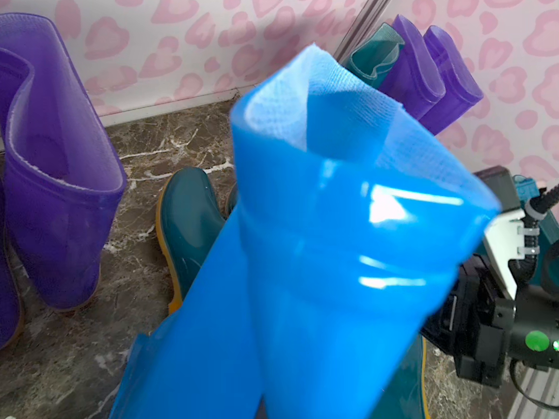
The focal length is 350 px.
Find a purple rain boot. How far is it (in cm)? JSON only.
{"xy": [57, 183], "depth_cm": 20.0}
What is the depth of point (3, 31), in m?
0.240
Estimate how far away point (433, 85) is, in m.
0.483
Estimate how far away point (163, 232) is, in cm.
45.2
